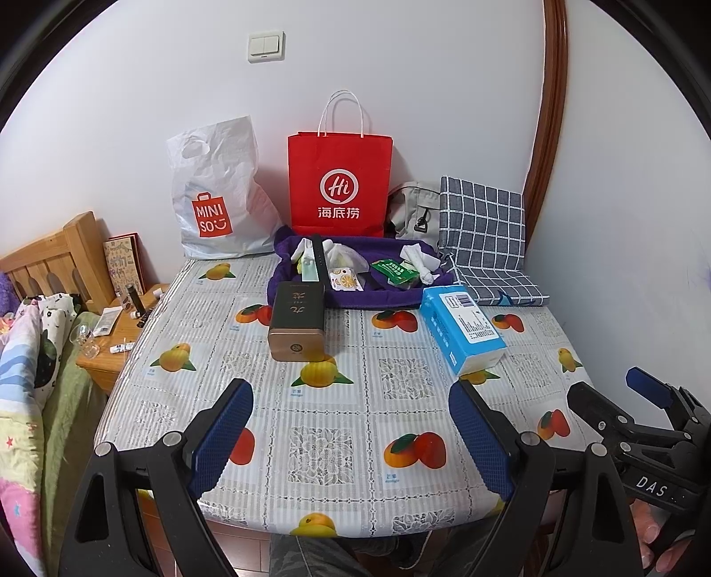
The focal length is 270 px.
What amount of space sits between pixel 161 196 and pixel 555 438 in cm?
108.3

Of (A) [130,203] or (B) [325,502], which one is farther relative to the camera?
(A) [130,203]

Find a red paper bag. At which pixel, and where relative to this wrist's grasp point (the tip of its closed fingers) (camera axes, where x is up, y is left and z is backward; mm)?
(340, 187), offset (306, 23, -440)

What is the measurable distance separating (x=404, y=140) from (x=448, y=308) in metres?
0.475

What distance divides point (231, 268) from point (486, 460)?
1.980 ft

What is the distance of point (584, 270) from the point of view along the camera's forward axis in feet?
1.739

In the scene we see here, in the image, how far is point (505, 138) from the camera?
0.593 meters

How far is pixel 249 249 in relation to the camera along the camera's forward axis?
0.583 metres

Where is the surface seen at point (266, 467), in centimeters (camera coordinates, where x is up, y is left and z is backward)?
(-19.2, 10.2, -27.8)

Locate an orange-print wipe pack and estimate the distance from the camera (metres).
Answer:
[347, 280], 0.521 metres

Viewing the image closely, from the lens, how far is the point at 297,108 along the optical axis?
1.741ft

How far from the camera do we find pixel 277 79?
0.471 m

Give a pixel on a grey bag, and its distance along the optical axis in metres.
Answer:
(416,209), 0.630 metres

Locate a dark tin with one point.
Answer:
[297, 322]

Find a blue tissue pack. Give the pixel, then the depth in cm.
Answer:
(462,329), 39.8 cm

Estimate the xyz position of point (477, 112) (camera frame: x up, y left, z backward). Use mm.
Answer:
(538, -347, -547)

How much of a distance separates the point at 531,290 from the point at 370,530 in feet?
1.951

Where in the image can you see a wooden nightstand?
(107,355)

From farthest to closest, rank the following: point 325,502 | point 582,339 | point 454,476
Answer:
point 582,339, point 454,476, point 325,502

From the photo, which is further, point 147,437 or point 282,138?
point 282,138

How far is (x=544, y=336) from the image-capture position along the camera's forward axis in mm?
477

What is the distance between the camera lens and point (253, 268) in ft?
1.900

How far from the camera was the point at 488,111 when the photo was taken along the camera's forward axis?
1.781ft
